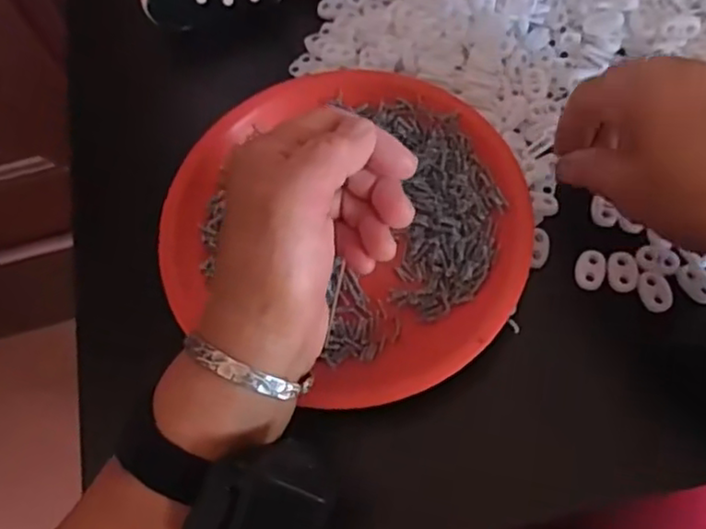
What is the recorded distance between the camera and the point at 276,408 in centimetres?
27.8

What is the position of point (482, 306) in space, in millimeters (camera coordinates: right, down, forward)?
(66, 21, 339)

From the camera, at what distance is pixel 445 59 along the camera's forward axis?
1.307 feet

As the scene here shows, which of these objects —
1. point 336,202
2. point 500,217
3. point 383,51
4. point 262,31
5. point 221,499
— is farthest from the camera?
point 262,31

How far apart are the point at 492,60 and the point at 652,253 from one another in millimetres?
147

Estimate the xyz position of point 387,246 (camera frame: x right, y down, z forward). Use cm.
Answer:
(1.6, -0.8, 30.6)

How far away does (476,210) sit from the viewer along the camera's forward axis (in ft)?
1.196

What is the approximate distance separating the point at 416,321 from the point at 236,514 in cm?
14.7

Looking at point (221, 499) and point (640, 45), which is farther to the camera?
point (640, 45)

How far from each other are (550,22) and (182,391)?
0.315m

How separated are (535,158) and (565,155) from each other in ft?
0.099

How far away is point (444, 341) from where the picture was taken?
0.337 metres

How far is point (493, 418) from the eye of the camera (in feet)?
1.283

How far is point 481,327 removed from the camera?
33.1 centimetres

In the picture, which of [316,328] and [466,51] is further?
[466,51]

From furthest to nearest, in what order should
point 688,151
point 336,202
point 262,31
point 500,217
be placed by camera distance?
1. point 262,31
2. point 500,217
3. point 336,202
4. point 688,151

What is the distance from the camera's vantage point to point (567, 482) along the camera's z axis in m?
0.373

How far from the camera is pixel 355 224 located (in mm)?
315

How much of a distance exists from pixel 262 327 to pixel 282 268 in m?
0.024

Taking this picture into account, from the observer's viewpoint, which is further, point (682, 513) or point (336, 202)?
point (682, 513)

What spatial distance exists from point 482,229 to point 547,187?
2.10 inches

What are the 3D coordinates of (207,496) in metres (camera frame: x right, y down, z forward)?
(-0.053, 0.085, 0.246)

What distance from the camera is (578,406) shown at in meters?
0.379
